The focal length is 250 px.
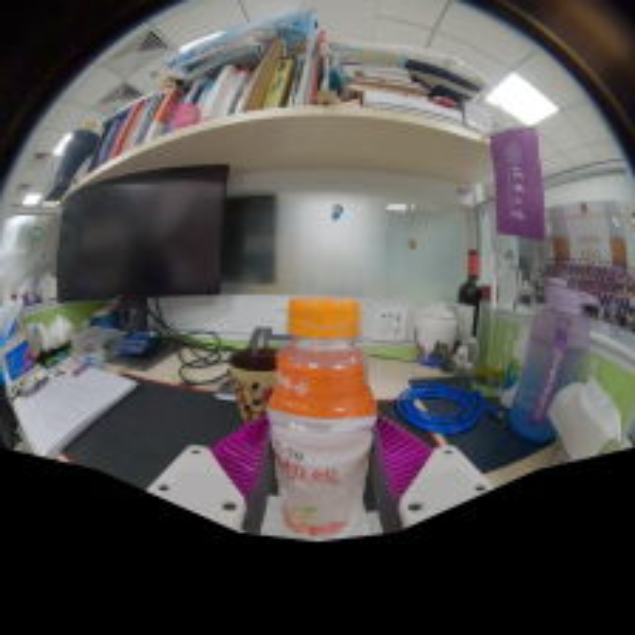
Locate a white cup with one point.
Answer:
(585, 415)

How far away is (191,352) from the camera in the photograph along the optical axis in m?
0.584

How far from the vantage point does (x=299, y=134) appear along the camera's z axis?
0.367 metres

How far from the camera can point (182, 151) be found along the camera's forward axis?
0.368m

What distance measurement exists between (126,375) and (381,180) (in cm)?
74.8

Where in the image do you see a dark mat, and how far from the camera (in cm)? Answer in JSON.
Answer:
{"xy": [143, 426], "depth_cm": 25.7}

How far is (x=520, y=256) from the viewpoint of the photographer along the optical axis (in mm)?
377

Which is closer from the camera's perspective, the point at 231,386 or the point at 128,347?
the point at 231,386

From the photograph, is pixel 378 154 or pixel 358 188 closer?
pixel 378 154

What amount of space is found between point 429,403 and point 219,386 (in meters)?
0.361

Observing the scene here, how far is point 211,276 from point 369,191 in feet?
1.426

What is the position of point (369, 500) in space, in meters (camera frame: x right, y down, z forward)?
(0.050, 0.181, 0.188)

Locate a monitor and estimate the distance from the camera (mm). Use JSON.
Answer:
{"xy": [143, 233], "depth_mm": 458}

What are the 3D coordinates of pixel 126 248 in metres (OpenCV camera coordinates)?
(-0.474, -0.167, 0.450)

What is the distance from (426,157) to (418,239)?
8.67 inches

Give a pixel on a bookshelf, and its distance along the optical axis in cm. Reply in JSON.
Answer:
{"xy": [284, 128], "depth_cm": 34.4}

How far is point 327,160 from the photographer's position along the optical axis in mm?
488

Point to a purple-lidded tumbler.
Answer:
[548,361]

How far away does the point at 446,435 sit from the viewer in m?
0.276

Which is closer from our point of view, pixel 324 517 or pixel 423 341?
pixel 324 517

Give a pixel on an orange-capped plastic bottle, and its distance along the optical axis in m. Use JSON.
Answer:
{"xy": [321, 412], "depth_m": 0.099}

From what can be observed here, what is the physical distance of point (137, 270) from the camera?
1.555 feet

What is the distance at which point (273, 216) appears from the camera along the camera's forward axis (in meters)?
0.578
